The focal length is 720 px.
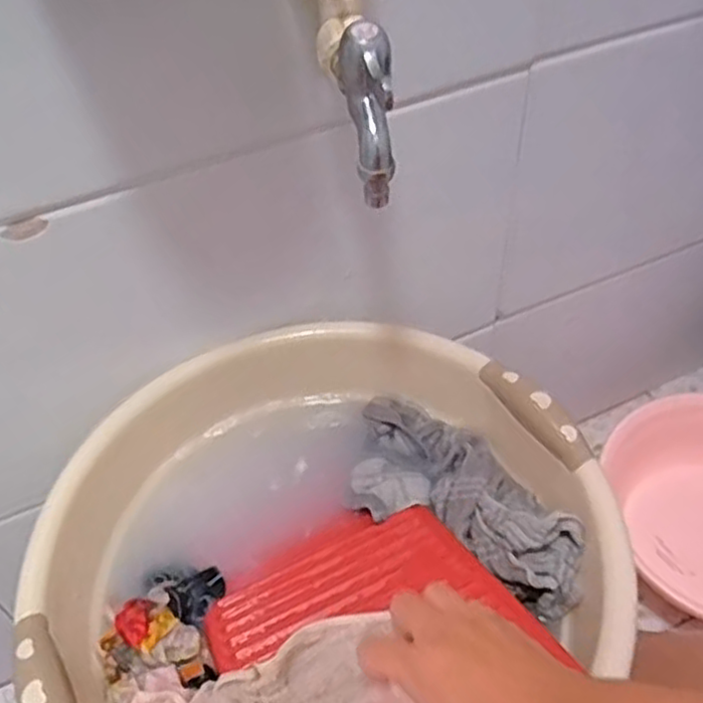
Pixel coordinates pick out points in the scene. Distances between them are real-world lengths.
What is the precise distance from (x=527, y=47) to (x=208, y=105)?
27.9 centimetres

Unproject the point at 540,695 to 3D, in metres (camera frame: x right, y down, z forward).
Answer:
(0.088, 0.160, 0.333)

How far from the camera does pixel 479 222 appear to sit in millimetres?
738

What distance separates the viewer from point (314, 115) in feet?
1.736

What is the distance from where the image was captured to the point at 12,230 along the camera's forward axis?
0.497 meters

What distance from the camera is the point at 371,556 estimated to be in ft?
1.820

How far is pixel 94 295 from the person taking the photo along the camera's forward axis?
2.061 feet

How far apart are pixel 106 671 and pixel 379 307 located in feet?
1.287

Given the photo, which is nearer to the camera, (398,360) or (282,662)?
(282,662)

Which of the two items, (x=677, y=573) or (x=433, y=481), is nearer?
(x=433, y=481)

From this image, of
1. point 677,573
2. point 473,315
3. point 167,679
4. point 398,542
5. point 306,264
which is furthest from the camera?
point 677,573

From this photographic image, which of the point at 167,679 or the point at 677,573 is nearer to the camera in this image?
the point at 167,679

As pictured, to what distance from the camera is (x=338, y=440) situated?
0.672 meters

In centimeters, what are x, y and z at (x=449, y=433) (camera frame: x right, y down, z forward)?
(8.7, 7.3, 64.2)

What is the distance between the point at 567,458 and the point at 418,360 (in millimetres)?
158

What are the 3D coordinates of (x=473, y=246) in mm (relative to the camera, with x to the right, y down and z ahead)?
(127, -109, 758)

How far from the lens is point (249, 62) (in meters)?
0.492

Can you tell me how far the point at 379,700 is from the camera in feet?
1.260

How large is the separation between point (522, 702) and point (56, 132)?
437 millimetres

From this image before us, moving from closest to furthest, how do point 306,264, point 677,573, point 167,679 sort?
point 167,679, point 306,264, point 677,573

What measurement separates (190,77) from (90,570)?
1.243 ft

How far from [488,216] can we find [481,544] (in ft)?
1.103

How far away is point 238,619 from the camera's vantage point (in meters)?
0.530
